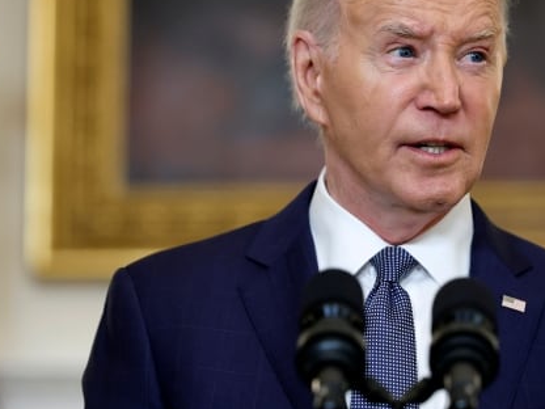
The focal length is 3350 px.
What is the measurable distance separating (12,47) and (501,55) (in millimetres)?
6572

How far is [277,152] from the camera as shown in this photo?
1186 centimetres

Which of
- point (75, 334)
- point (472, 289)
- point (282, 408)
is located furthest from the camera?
point (75, 334)

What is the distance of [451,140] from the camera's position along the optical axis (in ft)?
17.3

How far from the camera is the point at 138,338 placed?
17.9 ft

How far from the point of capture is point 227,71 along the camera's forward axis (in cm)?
1186

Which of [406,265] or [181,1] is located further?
[181,1]

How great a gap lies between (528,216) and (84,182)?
5.13 feet

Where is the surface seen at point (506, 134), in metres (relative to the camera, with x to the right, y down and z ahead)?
(0.81, -0.24, 11.65)

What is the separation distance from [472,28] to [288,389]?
65cm

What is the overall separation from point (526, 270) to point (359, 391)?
5.77ft

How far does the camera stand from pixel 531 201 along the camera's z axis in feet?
38.0

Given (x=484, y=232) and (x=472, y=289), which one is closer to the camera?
(x=472, y=289)

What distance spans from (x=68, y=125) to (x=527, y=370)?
6481mm

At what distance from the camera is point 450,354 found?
384 cm

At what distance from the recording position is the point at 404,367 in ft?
17.5

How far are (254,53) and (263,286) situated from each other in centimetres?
629

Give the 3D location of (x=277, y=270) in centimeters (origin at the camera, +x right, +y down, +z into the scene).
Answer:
(1, 11, 567)

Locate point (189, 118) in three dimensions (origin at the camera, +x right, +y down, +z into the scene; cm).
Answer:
(-29, -30, 1186)

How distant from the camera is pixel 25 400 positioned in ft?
37.8

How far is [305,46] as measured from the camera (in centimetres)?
585

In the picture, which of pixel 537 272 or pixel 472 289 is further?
pixel 537 272

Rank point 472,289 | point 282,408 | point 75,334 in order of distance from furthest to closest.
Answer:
point 75,334
point 282,408
point 472,289
